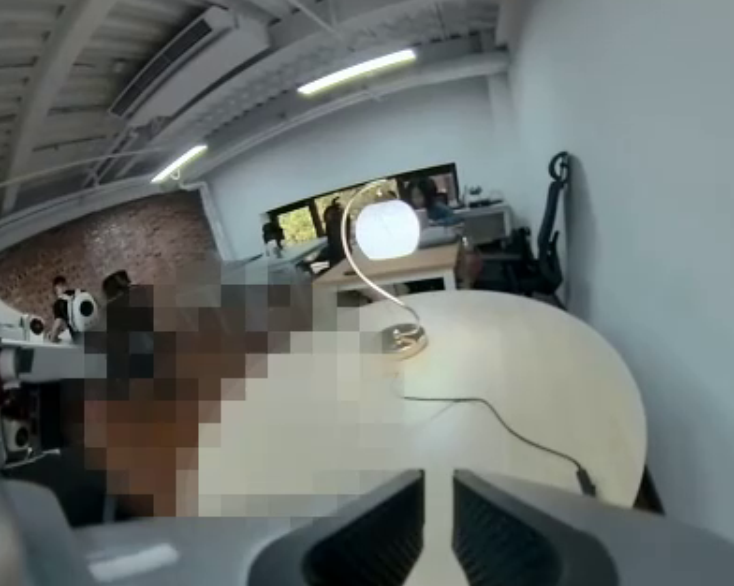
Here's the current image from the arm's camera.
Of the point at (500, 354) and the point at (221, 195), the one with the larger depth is the point at (221, 195).
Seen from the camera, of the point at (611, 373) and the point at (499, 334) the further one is the point at (499, 334).
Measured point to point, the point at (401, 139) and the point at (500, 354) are 3.81m apart.
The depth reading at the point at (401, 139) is 3.67m.
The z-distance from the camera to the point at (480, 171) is 3.44m.
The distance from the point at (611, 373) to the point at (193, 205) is 6.23m.
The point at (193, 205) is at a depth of 5.09m.
